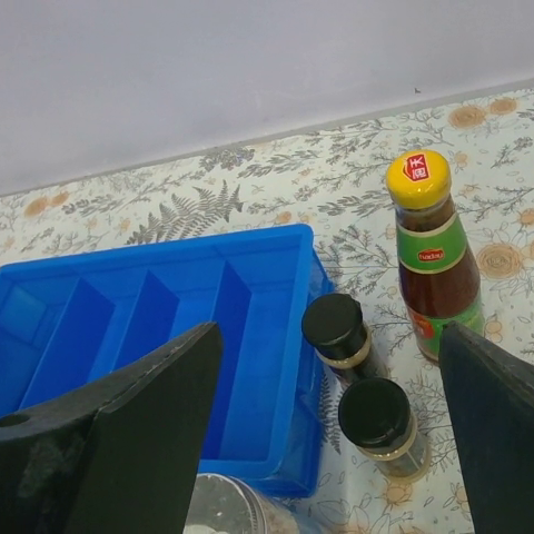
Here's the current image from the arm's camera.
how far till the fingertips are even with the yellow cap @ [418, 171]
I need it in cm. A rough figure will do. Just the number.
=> 11
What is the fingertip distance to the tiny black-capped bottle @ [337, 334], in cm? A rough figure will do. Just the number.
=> 16
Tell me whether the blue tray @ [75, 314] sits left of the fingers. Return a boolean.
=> True
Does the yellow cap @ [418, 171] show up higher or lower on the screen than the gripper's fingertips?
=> Higher
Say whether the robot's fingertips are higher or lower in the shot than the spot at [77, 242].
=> Lower
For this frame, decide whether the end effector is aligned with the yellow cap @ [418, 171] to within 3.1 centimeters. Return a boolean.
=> False
